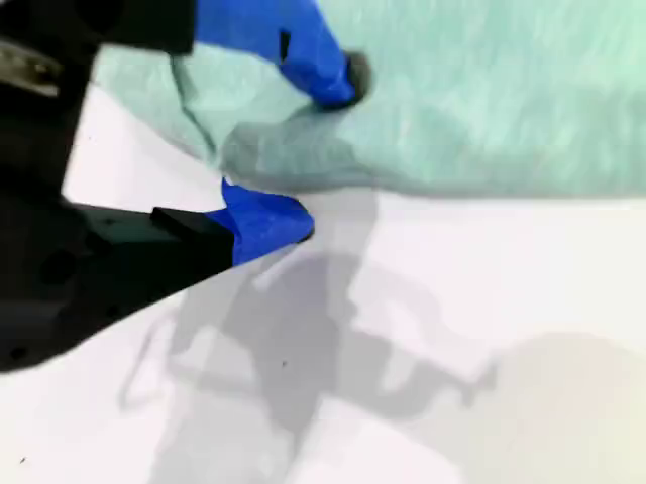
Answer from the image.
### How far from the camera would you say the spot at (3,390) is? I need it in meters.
0.183 m

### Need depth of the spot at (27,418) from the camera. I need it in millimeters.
166 mm

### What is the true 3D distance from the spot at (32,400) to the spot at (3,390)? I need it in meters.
0.031 m

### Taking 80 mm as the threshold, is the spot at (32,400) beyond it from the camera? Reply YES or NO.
YES

